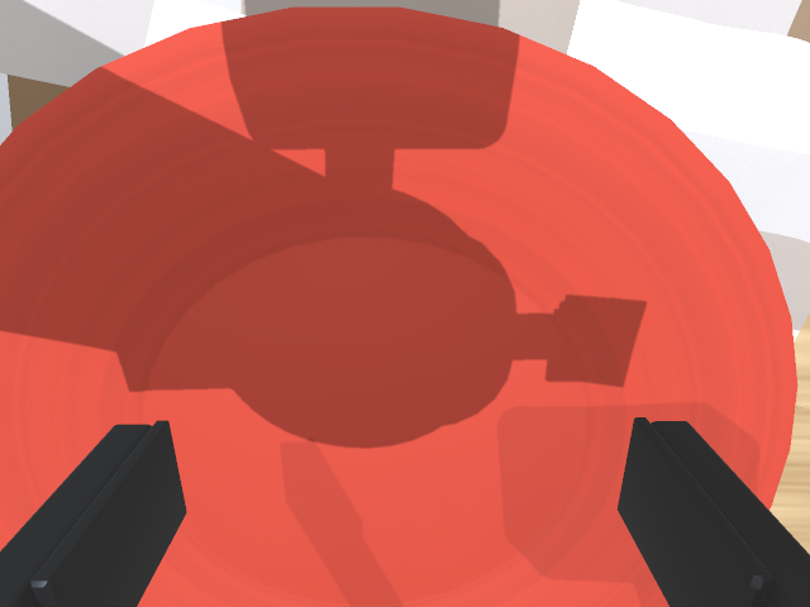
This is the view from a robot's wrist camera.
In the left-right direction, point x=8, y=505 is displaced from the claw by 4 in left.
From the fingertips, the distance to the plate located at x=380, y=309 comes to 2 in.
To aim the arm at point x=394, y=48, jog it 0 in left and 3 in up.
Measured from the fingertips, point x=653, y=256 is 3 in away.
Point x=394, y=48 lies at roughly 4 in from the camera.
